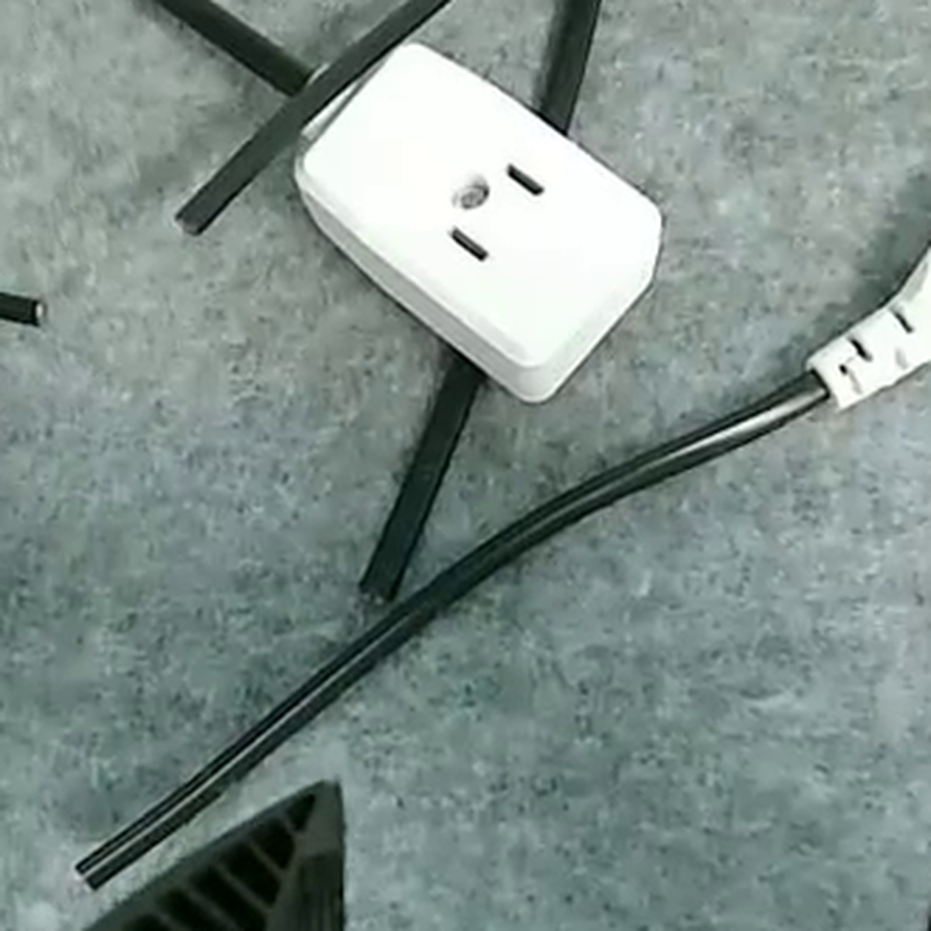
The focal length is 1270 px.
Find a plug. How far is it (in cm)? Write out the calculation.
Location: (513, 243)
Edges: (342, 105), (614, 324)
Span in the image = √((614 - 342)² + (324 - 105)²) = 349 px
Actual span ≈ 5.0 cm
Distance = focal length × actual span / span in the image = 1270 × 5.0 / 349 = 18.2 cm
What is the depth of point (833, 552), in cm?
18.9
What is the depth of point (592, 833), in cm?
18.6
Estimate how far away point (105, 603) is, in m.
0.197
